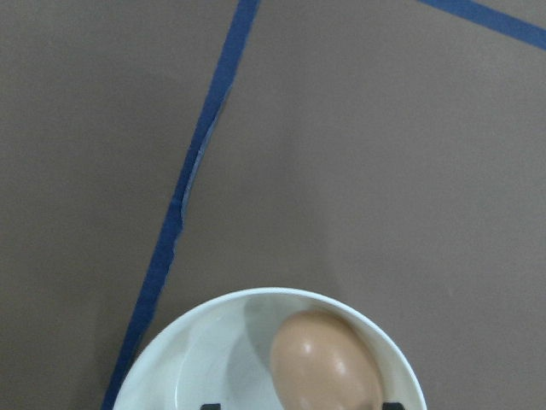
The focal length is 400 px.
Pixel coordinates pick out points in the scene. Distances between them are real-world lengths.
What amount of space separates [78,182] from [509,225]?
215mm

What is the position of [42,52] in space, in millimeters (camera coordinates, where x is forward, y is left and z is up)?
(189, 110, 74)

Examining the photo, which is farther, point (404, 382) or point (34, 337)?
point (34, 337)

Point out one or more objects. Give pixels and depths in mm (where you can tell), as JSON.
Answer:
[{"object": "round white bowl", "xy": [256, 296]}, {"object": "orange-brown egg", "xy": [326, 363], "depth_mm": 160}]

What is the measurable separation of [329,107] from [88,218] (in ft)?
0.425

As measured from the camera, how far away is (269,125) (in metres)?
0.195

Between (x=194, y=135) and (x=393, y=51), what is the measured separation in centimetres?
10.7

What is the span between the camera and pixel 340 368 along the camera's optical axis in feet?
0.525

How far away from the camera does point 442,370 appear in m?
0.200

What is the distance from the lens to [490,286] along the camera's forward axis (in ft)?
0.659

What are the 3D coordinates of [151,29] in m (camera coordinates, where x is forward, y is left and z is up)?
(0.191, 0.059, 0.086)

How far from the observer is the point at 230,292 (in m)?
0.195

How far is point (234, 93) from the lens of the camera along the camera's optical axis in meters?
0.194

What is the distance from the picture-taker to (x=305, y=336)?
165mm

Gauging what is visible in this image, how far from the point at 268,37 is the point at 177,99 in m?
0.054

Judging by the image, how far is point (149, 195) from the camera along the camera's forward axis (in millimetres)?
193
